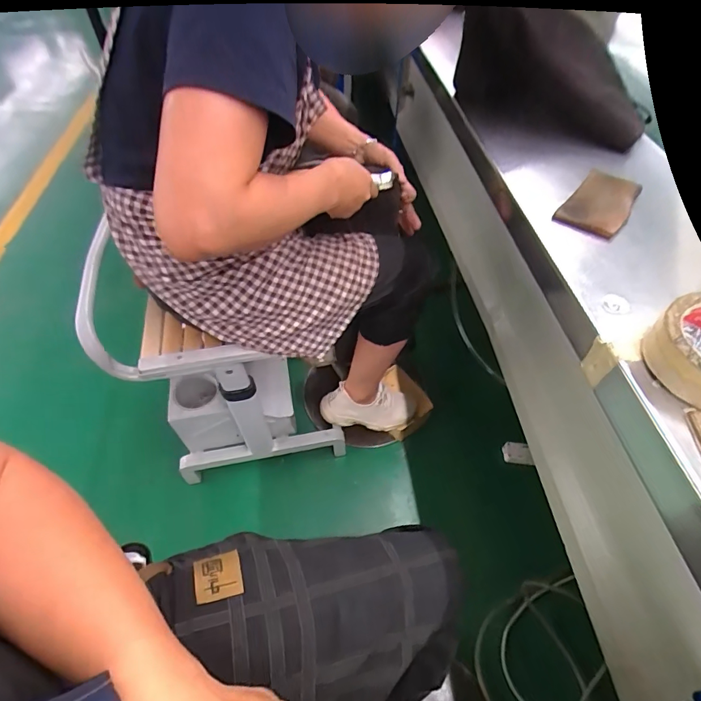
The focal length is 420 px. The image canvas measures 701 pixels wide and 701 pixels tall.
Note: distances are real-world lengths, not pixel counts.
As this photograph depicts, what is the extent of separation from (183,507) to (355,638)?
34.64 inches

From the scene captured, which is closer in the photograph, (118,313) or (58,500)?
(58,500)

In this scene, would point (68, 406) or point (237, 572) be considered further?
point (68, 406)

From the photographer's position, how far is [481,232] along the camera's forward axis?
1.052 m

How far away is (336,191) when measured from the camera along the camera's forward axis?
0.539m

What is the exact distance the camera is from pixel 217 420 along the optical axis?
89.4cm

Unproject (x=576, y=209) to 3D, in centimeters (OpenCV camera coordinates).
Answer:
(26.4, -16.5, 49.3)

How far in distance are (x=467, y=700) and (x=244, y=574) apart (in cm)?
64.0

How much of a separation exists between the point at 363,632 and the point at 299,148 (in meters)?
0.588

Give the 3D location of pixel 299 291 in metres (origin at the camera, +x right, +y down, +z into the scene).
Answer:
(-0.079, -0.090, 0.647)

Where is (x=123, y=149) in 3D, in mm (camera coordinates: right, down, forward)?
(-289, -255, 535)

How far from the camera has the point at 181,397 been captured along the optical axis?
0.976 metres

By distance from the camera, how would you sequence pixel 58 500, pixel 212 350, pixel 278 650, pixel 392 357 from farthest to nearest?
pixel 392 357 → pixel 212 350 → pixel 278 650 → pixel 58 500

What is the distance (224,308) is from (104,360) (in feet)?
0.726

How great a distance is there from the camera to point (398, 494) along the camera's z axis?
40.93 inches

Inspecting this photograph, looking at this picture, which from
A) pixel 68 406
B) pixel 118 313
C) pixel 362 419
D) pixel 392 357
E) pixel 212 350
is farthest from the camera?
pixel 68 406

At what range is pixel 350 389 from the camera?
0.969 meters

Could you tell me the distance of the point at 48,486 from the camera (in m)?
0.331

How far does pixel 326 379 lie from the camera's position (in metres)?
1.104

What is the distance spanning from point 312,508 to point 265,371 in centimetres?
44.2

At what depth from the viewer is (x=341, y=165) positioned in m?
0.530

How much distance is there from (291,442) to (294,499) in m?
0.164

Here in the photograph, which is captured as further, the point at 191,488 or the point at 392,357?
the point at 191,488
